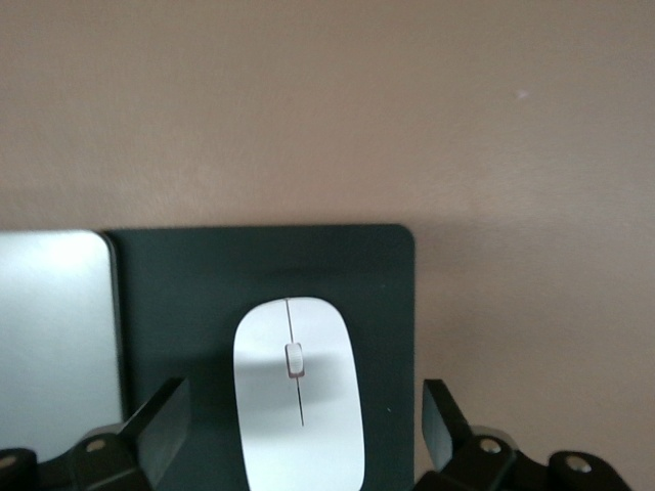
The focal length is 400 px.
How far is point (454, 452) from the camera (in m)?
0.109
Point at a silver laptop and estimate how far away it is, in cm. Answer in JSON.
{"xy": [59, 373], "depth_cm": 18.2}
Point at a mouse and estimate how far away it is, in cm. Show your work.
Location: (299, 406)
Endpoints: (236, 402), (358, 390)
Apparent size = sqrt((358 - 236)^2 + (402 - 390)^2) = 123 px
True size ≈ 6.2 cm
Depth = focal length * true size / apparent size = 400 * 6.2 / 123 = 20.2 cm
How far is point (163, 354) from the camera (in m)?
0.198
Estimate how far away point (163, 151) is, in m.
0.195
